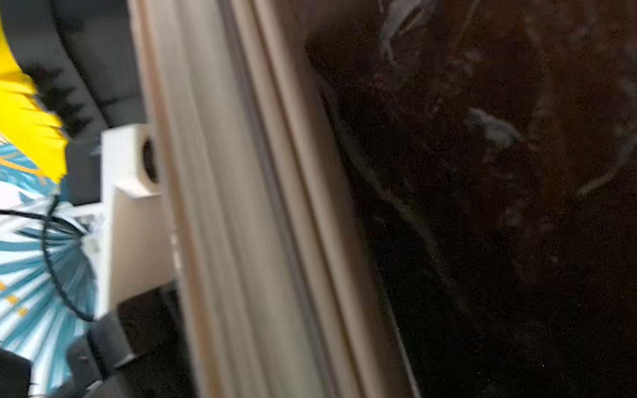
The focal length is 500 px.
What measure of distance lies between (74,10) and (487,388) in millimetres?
294

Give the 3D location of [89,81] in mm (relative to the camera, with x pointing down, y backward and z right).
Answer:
(-82, -352, -170)

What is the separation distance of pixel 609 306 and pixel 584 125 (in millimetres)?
31

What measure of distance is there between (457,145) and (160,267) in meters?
0.17

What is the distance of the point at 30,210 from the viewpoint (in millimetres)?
978

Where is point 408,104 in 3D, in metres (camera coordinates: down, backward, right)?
(-0.024, -0.133, 0.024)

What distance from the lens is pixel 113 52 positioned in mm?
337

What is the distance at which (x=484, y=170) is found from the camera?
11.2 cm

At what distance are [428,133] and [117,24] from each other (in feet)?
0.85

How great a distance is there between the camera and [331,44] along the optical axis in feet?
0.56

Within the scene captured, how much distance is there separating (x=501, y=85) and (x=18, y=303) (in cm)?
105.8

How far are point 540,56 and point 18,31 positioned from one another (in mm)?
301

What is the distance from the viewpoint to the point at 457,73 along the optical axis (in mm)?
107

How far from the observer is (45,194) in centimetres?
96.0

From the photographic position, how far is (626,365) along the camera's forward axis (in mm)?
94

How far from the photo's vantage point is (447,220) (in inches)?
5.33

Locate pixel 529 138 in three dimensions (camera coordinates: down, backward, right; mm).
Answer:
(-11, -95, 39)

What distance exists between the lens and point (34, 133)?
1.215ft
